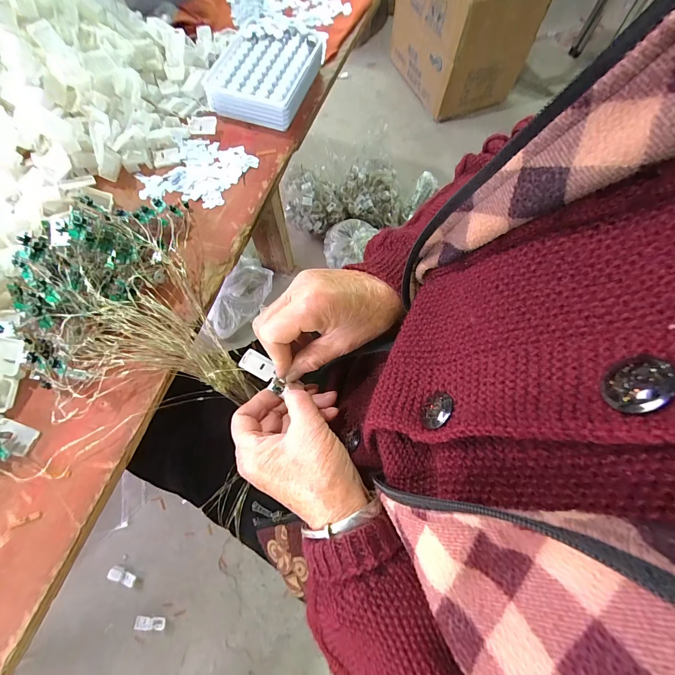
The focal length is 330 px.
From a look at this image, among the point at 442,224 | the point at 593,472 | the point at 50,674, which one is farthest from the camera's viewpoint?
the point at 50,674

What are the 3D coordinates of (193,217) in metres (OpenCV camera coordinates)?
(-0.140, -0.118, 0.323)

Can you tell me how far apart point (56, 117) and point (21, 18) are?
12.7cm

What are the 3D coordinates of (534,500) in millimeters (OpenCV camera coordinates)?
(81, 67, 135)

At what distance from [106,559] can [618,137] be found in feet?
3.12

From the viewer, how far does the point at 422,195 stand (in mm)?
932

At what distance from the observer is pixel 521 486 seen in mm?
142

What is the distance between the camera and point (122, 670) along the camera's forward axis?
613 millimetres

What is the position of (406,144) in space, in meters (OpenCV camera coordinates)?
(0.234, -0.659, 1.124)

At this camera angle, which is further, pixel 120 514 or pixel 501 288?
pixel 120 514

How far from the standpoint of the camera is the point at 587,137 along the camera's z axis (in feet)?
0.42

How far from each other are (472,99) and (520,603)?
1403 millimetres

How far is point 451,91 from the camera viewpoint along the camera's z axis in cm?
106.1

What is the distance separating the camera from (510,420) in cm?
14.2

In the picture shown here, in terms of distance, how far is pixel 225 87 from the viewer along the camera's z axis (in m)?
0.35

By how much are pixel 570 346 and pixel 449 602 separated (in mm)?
121

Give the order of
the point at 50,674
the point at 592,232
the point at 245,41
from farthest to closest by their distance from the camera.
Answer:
the point at 50,674, the point at 245,41, the point at 592,232

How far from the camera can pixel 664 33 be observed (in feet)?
0.34

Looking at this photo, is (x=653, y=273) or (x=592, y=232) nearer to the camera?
(x=653, y=273)

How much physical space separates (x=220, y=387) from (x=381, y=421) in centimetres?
16.4

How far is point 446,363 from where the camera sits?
187mm

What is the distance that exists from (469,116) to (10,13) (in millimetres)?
1233

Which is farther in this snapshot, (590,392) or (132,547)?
(132,547)
